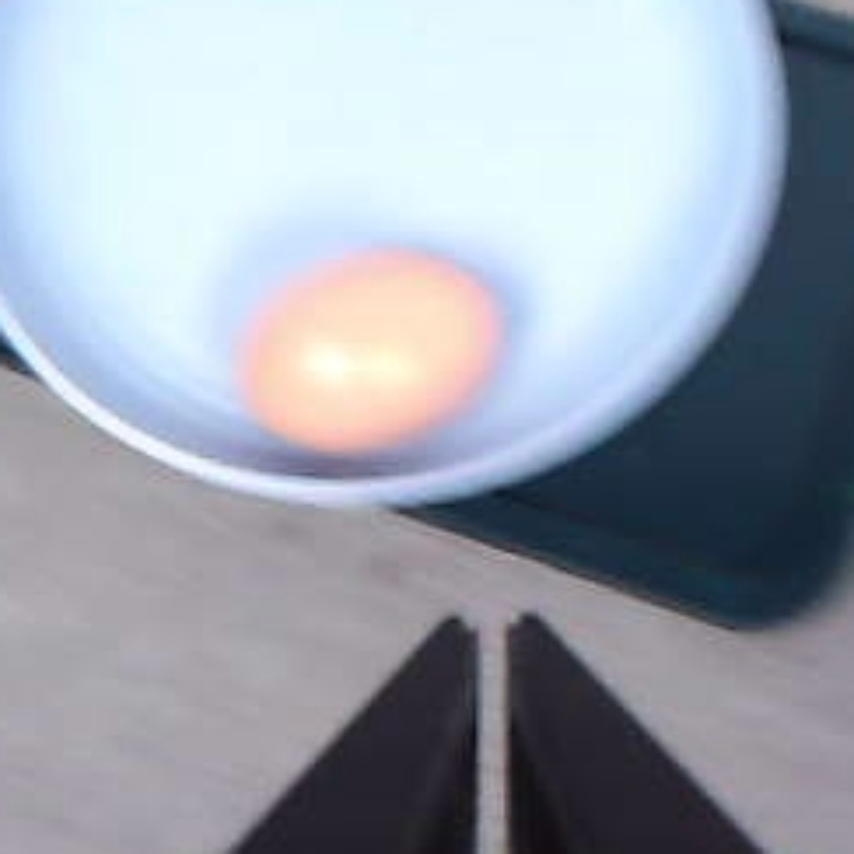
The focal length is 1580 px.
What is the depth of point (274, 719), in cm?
36.2
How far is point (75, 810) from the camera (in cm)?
35.1
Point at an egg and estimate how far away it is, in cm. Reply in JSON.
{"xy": [372, 348], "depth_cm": 35.1}
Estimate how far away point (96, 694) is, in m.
0.360
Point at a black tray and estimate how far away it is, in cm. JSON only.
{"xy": [722, 505], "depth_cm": 38.6}
